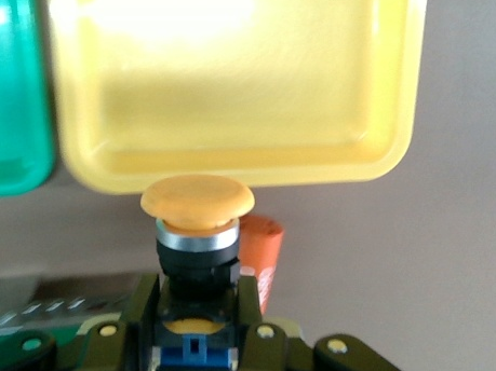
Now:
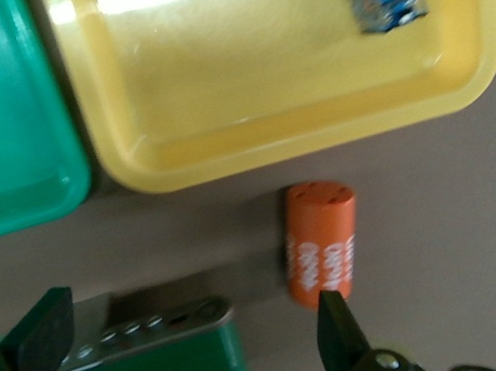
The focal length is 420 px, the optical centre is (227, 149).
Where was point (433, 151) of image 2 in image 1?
[347, 210]
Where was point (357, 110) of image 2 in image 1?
[289, 161]
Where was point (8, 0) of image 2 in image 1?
[21, 2]
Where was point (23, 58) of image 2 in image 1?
[19, 50]
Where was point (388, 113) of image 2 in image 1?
[314, 169]
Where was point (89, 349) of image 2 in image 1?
[8, 318]
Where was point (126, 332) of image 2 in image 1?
[48, 309]
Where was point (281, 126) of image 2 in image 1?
[225, 160]
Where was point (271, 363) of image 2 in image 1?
hidden
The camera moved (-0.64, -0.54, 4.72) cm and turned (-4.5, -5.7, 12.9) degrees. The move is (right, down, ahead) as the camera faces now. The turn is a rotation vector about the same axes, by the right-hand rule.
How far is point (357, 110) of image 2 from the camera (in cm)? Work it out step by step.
Match in image 1: (289, 161)
Lens distortion: small
Corrected for the turn = (289, 161) rotated by (4.5, 5.7, -12.9) degrees = (330, 109)
Disparity in x = 330 − 357 = -27 px
Pixels from centre = 330 − 227 = 103 px
Depth = (focal length × move right − pixels from centre × move ahead) / disparity = (420 × (-0.64) − 103 × 4.72) / (-27) = (-268.8 − 486.16) / (-27) = -754.96 / (-27) = 28.0 cm
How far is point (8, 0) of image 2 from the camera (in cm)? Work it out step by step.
Match in image 1: (21, 2)
Lens distortion: small
Corrected for the turn = (21, 2) rotated by (4.5, 5.7, -12.9) degrees = (36, 17)
Disparity in x = 36 − 8 = 28 px
Pixels from centre = 36 − 227 = -191 px
Depth = (focal length × move right − pixels from centre × move ahead) / disparity = (420 × (-0.64) − (-191) × 4.72) / 28 = (-268.8 − (-901.52)) / 28 = 632.72 / 28 = 22.6 cm
